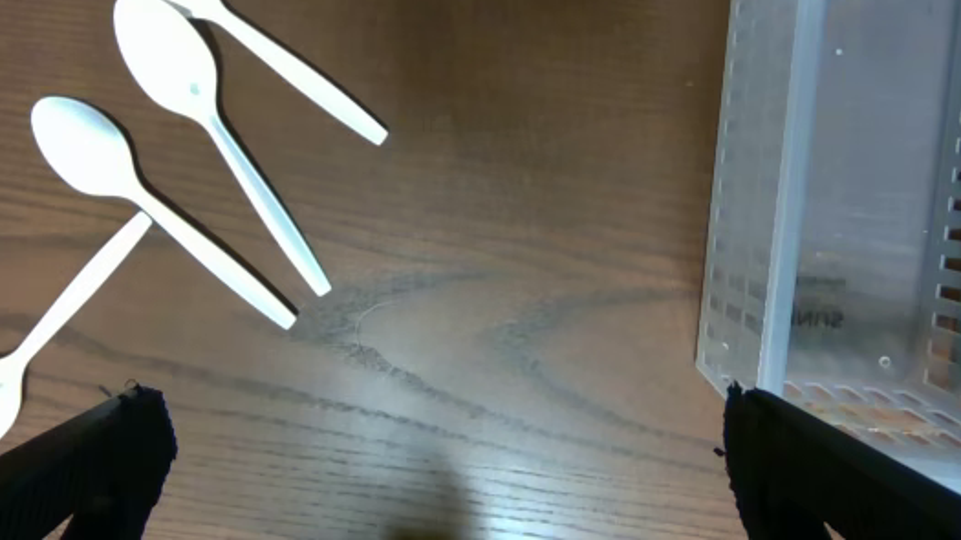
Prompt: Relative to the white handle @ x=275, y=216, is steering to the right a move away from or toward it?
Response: away from

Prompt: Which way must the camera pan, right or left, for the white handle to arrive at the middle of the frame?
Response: left

